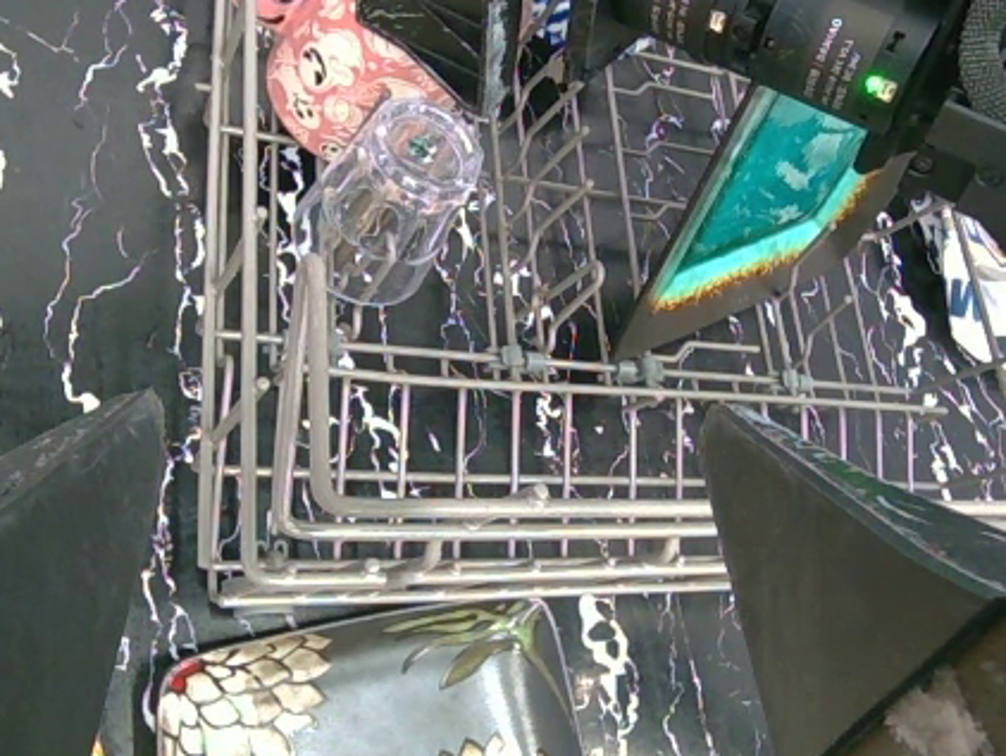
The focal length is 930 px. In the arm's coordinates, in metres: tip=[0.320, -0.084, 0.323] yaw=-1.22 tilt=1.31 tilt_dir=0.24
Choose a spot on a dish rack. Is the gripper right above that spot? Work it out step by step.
Dish rack: pixel (442, 444)
Spot straight below the gripper: (176, 611)
Error right in the picture: about 0.126 m
Error up in the picture: about 0.090 m
Picture right, in the arm's axes = (cos(yaw), sin(yaw)) = (cos(-1.22), sin(-1.22)) = (0.344, -0.939)
Picture up, in the arm's axes = (-sin(yaw), cos(yaw)) = (0.939, 0.344)
Move = error right * picture right + error up * picture up = 0.126 * (0.344, -0.939) + 0.090 * (0.939, 0.344) = (0.128, -0.087) m
Goal = tip + move = (0.320, -0.084) + (0.128, -0.087) = (0.448, -0.171) m
Distance to move = sqrt(0.128^2 + (-0.087)^2) = 0.155 m
Lined up (within 0.02 m)? 0.155 >= 0.02, so no
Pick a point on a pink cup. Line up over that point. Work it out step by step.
Pink cup: pixel (332, 70)
Spot straight below the gripper: (176, 611)
Error right in the picture: about 0.025 m
Error up in the picture: about 0.221 m
Picture right, in the arm's axes = (cos(yaw), sin(yaw)) = (cos(-1.22), sin(-1.22)) = (0.344, -0.939)
Picture up, in the arm's axes = (-sin(yaw), cos(yaw)) = (0.939, 0.344)
Move = error right * picture right + error up * picture up = 0.025 * (0.344, -0.939) + 0.221 * (0.939, 0.344) = (0.216, 0.053) m
Goal = tip + move = (0.320, -0.084) + (0.216, 0.053) = (0.536, -0.031) m
Distance to move = sqrt(0.216^2 + 0.053^2) = 0.222 m
Already lined up (within 0.02 m)? 0.222 >= 0.02, so no
